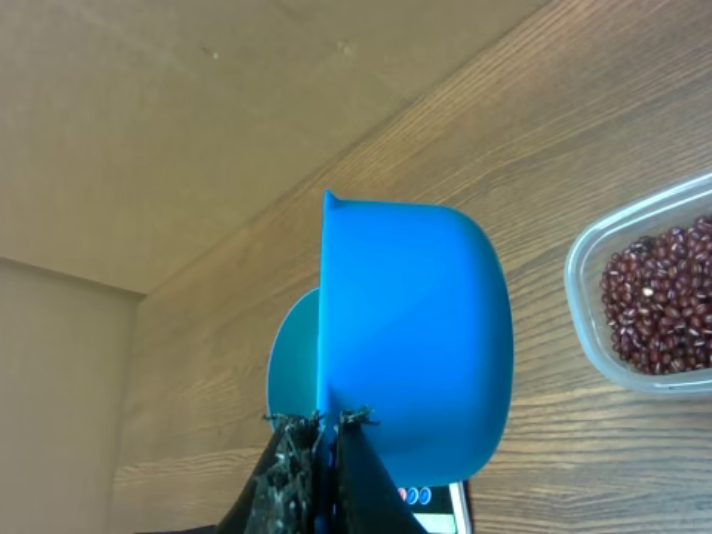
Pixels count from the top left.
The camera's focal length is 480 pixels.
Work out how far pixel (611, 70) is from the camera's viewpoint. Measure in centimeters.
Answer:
Pixel (611, 70) sits about 42.0 cm away.
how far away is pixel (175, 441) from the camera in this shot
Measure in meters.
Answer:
0.823 m or so.
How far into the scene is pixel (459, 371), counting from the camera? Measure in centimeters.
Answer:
10.2 cm.
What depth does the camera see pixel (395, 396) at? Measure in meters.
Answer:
Close to 0.099 m.
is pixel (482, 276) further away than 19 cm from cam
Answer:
No.
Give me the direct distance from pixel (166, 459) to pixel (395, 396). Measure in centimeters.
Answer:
About 86.4 cm apart.
